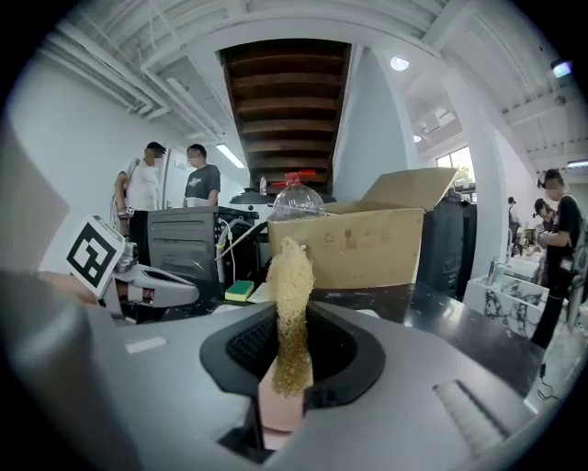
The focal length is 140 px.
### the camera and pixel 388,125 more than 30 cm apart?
Yes

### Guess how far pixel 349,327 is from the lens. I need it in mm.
65 mm

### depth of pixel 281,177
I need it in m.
2.125 m

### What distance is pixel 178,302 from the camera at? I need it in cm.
14.7 cm

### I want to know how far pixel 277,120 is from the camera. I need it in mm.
1423 mm

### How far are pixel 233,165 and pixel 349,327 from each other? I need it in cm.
407.2 cm

